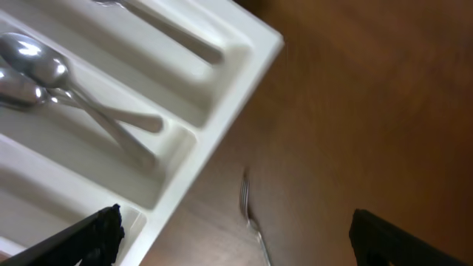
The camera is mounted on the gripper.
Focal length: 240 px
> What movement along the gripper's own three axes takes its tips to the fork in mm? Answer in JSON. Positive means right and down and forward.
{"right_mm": 23, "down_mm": 169, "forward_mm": 163}
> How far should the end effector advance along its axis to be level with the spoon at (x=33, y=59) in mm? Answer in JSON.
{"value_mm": 183}
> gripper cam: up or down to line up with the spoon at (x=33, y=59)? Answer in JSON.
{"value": "up"}
